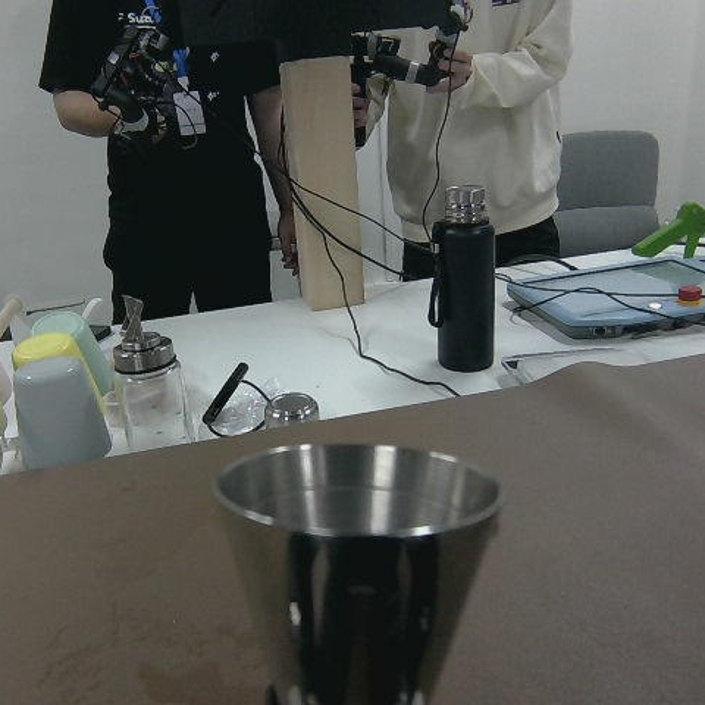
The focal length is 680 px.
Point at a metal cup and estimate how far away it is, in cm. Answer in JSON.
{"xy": [357, 542], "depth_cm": 17.6}
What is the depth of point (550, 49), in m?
1.334
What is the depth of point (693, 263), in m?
1.099
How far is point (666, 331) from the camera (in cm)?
92.6
